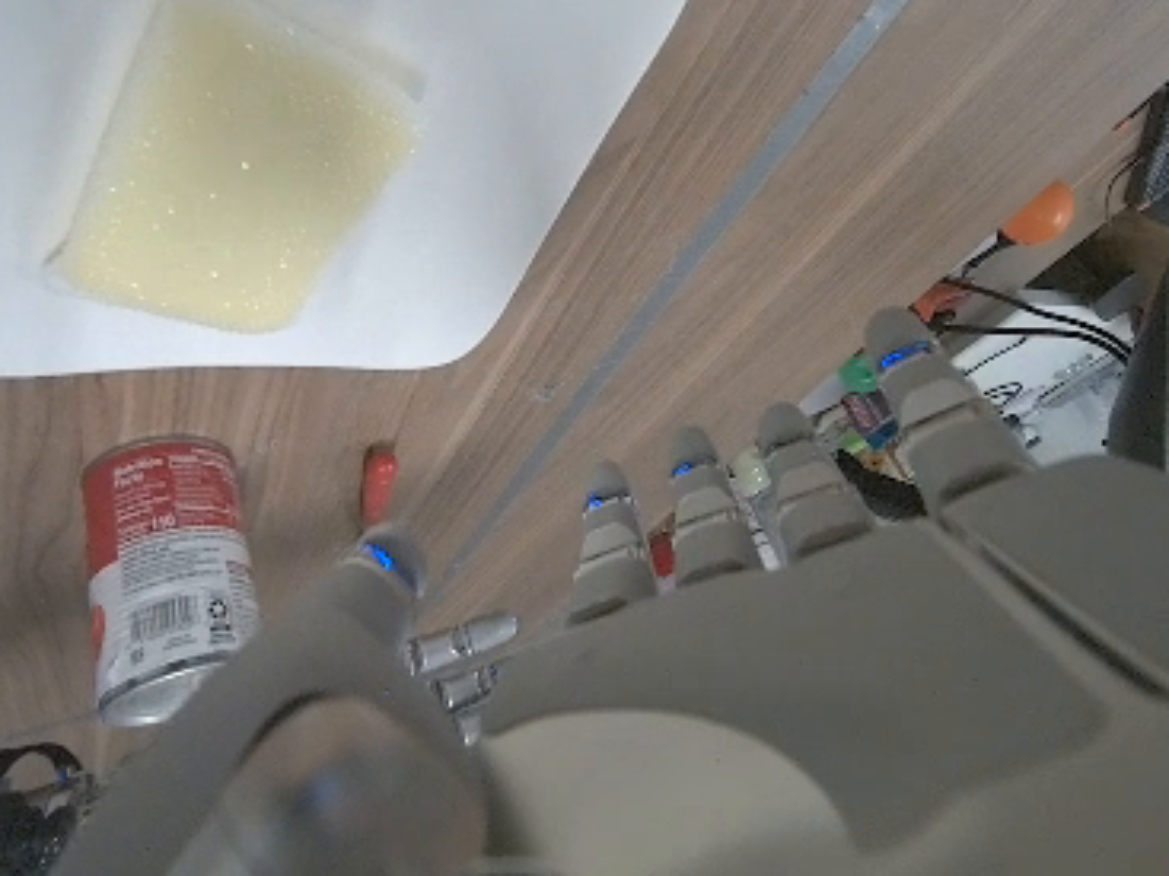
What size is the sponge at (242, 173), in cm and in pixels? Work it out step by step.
True span: about 9.8 cm
Opposite edges: (181, 319), (305, 25)
Span in pixels = sqrt((305 - 181)^2 + (319 - 25)^2) = 319 px
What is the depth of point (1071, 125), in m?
0.411
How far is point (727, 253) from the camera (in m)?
0.380
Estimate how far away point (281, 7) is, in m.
0.183
